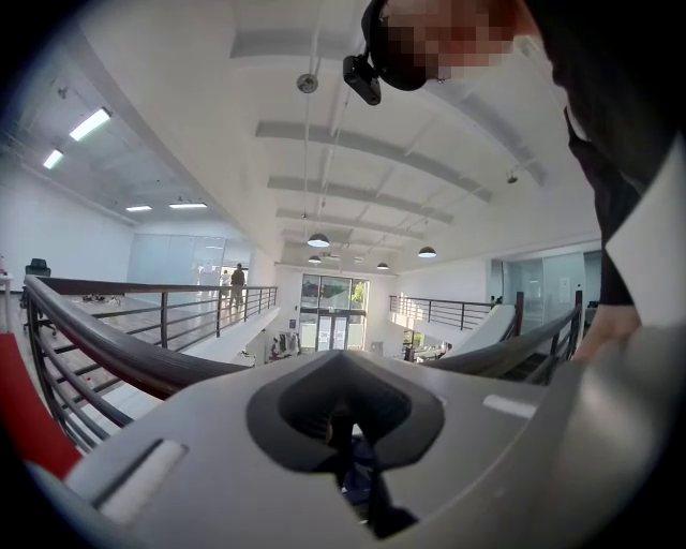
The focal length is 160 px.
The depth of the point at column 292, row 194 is 3179 millimetres.
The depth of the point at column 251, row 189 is 2188 millimetres.
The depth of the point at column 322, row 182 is 2847 millimetres.
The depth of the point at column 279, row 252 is 5123 millimetres.
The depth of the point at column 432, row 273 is 4212 millimetres.
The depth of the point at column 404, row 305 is 5143 millimetres.
